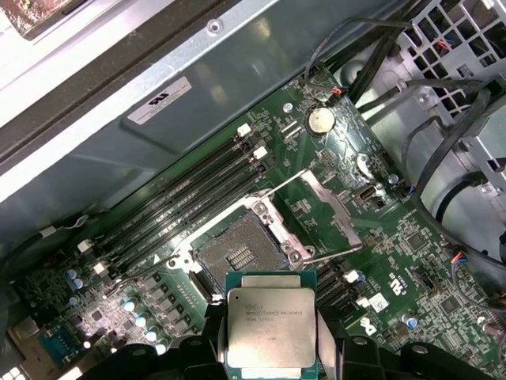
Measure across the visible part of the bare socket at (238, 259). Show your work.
Real span ≈ 5.5 cm
Edge pixels: (214, 277), (270, 236)
Apparent span = √((270 − 214)² + (277 − 236)²) = 69 px
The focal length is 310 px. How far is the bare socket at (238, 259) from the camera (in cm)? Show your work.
Distance from the camera = focal length × real span ÷ apparent span = 310 × 5.5 ÷ 69 = 24.7 cm
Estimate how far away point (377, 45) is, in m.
0.253
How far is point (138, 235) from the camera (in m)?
0.247
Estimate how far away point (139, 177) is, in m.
0.225
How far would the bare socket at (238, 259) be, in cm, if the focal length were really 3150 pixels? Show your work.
Distance from the camera = focal length × real span ÷ apparent span = 3150 × 5.5 ÷ 69 = 251.1 cm
